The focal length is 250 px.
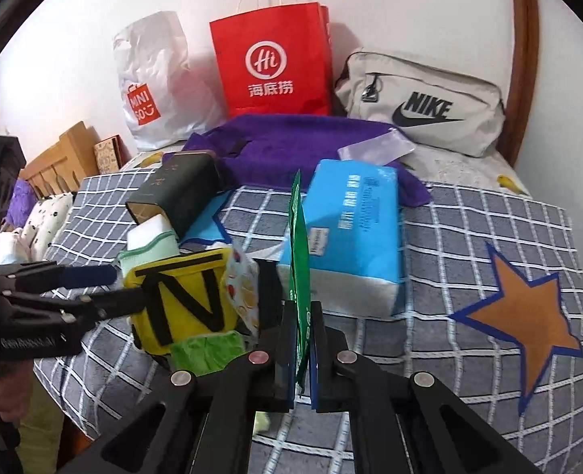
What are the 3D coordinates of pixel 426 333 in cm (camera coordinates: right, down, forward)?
(10.8, 7.7, 16.8)

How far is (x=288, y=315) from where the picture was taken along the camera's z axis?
11.2 cm

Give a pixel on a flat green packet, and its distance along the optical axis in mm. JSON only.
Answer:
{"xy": [299, 261], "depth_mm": 131}

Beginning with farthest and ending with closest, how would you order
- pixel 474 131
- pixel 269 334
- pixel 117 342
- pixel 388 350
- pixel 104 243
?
pixel 474 131 > pixel 104 243 > pixel 117 342 > pixel 388 350 > pixel 269 334

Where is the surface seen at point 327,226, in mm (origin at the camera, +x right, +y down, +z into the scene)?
(28, -8, 191)

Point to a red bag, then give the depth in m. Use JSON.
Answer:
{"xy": [273, 71], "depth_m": 0.418}

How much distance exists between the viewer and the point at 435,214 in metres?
0.264

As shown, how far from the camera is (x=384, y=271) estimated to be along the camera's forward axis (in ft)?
0.525

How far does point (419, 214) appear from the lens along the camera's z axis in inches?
10.52

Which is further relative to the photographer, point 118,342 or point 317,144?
point 317,144

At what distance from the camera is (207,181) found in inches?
12.49

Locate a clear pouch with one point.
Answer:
[374,148]

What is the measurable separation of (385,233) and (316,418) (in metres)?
0.147

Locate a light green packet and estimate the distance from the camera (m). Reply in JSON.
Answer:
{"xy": [205, 352], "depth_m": 0.150}

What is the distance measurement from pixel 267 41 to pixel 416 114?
12.44 inches

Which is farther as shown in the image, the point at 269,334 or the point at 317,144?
the point at 317,144

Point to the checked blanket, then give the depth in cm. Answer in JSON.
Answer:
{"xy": [478, 229], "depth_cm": 24.1}

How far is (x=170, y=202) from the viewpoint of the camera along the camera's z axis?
0.257 metres

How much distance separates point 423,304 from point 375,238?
7.9 centimetres

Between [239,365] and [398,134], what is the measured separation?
0.367m

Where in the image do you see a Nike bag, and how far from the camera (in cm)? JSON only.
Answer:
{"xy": [422, 104], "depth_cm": 36.0}

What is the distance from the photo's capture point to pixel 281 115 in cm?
46.5

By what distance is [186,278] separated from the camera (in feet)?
0.604
